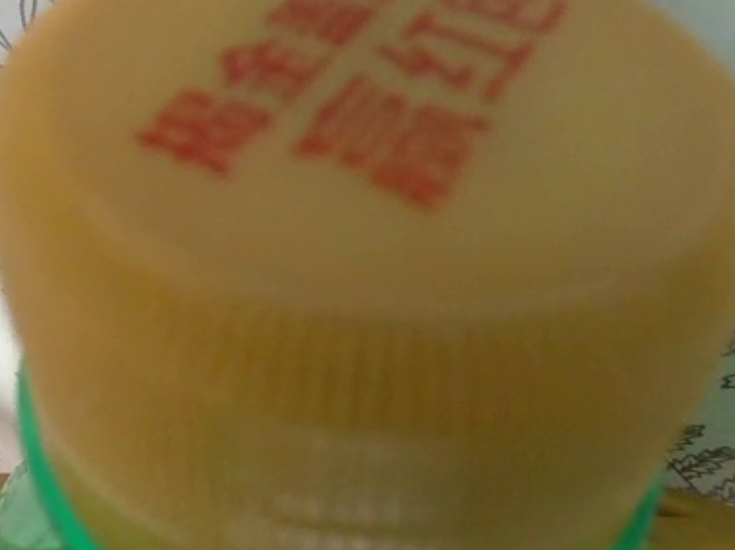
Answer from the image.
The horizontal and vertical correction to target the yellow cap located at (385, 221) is 0.2 inches to the right and 1.9 inches up.
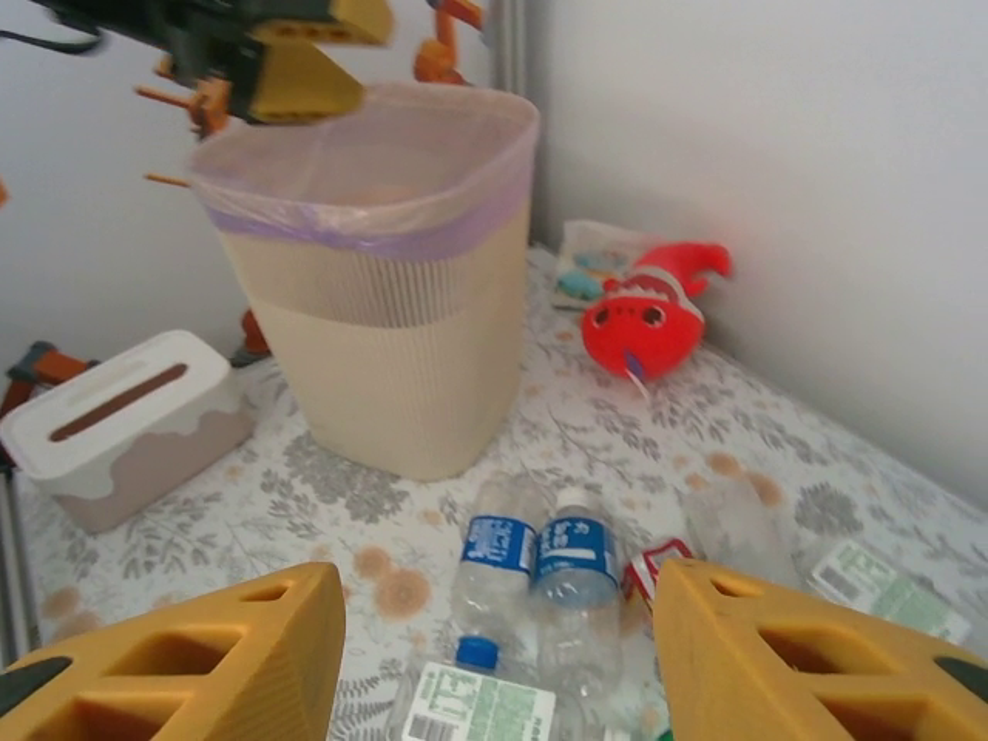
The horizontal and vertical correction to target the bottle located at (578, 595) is 2.4 inches to the right and 10.7 inches down.
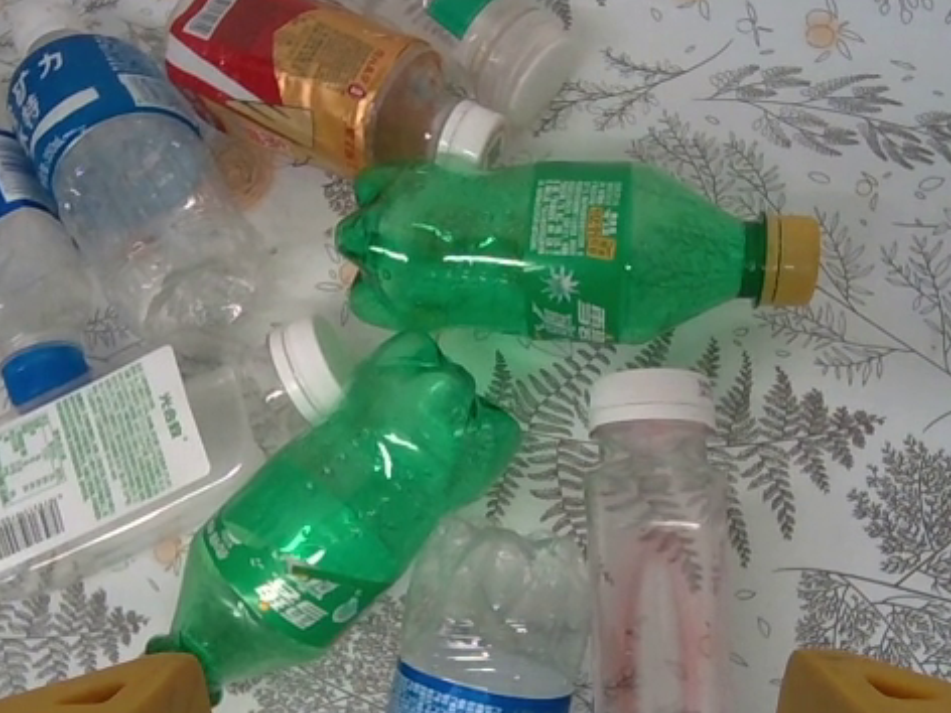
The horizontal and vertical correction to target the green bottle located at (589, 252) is 1.2 inches to the right and 0.2 inches up.
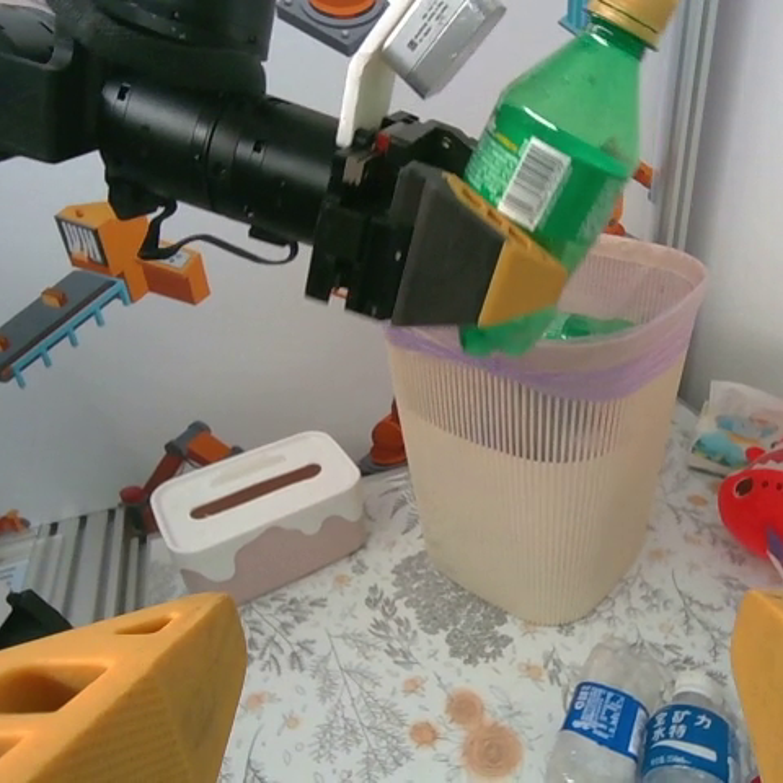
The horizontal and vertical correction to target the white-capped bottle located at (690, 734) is 5.5 inches to the right and 13.1 inches down.
